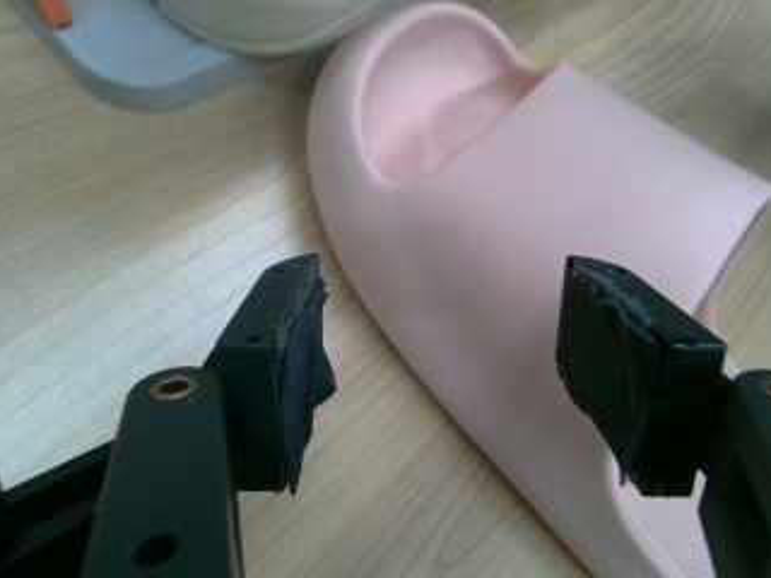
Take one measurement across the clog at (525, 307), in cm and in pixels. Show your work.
True size ~ 10.9 cm
Edge pixels: (458, 421), (641, 112)
Size in pixels = sqrt((641 - 458)**2 + (421 - 112)**2) = 359 px
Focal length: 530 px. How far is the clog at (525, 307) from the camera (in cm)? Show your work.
Distance from the camera = focal length * true size / size in pixels = 530 * 10.9 / 359 = 16.1 cm
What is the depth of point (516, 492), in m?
0.171
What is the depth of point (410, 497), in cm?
15.8
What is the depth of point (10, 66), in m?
0.160
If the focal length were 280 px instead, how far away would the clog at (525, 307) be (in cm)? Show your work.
Distance from the camera = focal length * true size / size in pixels = 280 * 10.9 / 359 = 8.5 cm
